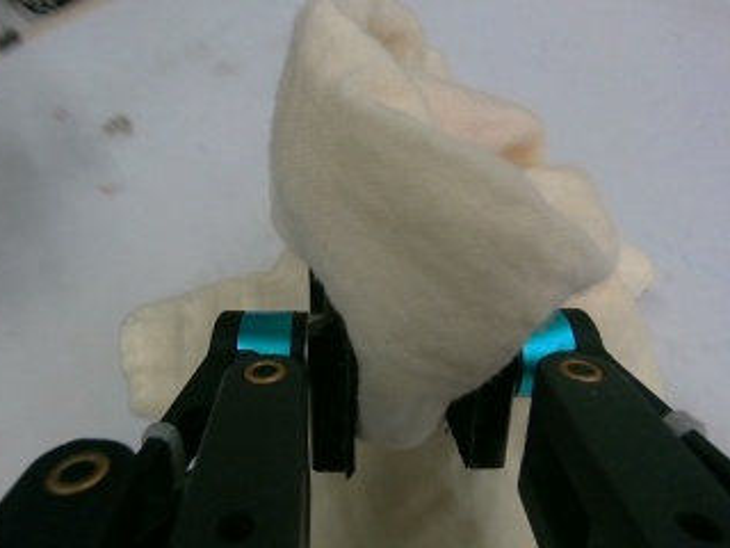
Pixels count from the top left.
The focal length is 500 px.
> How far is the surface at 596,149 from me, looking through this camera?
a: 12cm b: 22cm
b
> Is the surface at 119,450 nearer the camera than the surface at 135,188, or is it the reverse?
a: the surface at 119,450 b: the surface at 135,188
a
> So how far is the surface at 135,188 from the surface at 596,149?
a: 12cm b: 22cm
b
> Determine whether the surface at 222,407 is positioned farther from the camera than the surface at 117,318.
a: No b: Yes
a
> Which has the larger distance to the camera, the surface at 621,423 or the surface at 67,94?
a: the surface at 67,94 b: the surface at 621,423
a
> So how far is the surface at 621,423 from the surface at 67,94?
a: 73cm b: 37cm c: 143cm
b
